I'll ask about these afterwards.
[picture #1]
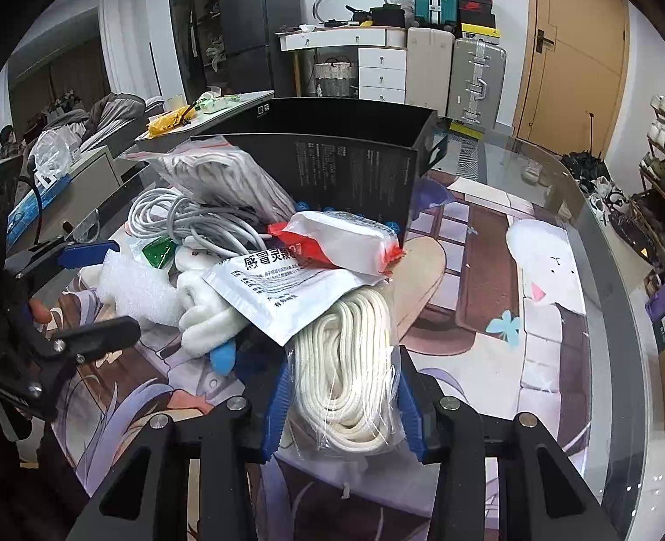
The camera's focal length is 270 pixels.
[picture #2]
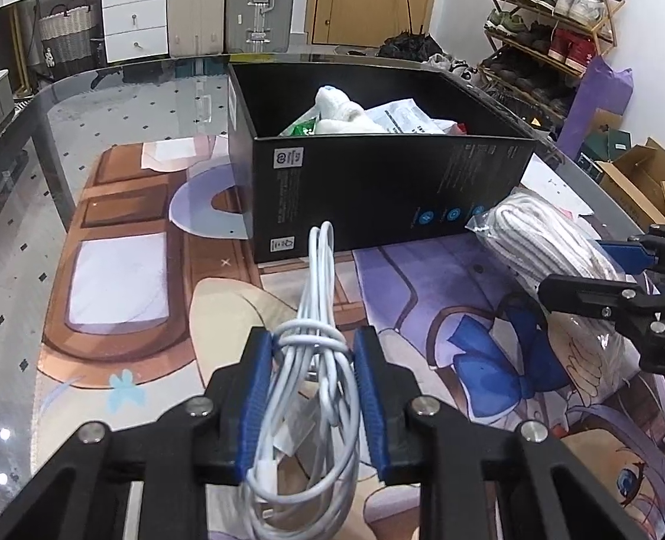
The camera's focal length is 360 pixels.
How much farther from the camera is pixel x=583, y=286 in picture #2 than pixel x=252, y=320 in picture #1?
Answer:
3.8 cm.
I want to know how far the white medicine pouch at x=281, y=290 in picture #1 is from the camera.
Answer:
11.4 cm.
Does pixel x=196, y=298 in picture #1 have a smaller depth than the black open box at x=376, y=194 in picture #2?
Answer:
Yes.
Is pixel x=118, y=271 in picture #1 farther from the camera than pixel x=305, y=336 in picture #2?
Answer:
Yes.
